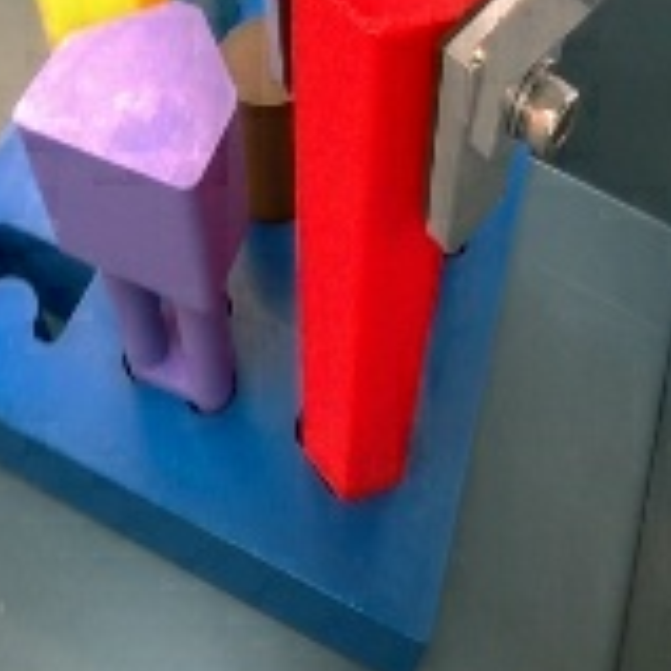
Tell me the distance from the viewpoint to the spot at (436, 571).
22.5 centimetres.

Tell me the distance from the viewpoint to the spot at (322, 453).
21.7 centimetres.

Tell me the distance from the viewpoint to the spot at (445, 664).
26.2 centimetres.

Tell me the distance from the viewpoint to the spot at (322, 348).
18.0 centimetres.

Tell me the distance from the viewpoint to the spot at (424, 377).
25.4 centimetres.

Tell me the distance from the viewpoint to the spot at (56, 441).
23.8 centimetres.

